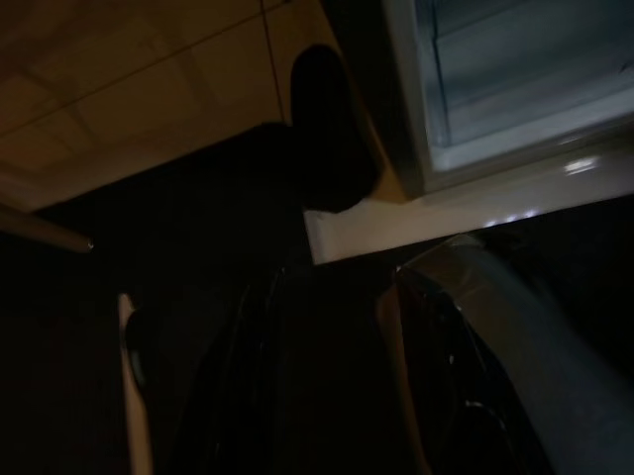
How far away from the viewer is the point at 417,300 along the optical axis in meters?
0.10

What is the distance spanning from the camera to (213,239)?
1.871 ft

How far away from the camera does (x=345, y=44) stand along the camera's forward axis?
0.20 meters

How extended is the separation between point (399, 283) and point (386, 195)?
40.6cm

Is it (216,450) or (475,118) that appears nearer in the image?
(216,450)

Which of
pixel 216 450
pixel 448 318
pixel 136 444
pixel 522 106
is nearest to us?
pixel 216 450

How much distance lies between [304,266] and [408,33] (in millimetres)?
355

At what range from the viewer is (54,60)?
2.570 ft

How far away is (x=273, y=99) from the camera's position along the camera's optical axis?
22.91 inches

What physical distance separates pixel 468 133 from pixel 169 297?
44.1cm

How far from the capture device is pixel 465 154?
405 millimetres

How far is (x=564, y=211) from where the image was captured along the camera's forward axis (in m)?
0.42

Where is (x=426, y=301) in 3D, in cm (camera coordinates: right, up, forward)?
(2.4, -1.4, 9.0)

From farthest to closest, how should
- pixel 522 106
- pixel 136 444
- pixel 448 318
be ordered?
pixel 136 444
pixel 522 106
pixel 448 318

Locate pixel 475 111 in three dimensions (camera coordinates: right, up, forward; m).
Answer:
(0.139, 0.112, 0.359)

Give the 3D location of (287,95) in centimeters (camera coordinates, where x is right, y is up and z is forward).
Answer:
(-4.6, 20.1, 57.5)

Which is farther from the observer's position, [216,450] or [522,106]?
[522,106]

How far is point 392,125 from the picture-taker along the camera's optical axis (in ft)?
0.95

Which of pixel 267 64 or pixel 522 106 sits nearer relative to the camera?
pixel 522 106

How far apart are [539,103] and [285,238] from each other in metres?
0.32

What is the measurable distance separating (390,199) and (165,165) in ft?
1.16

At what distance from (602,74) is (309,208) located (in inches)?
13.29

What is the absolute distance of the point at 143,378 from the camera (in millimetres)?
553
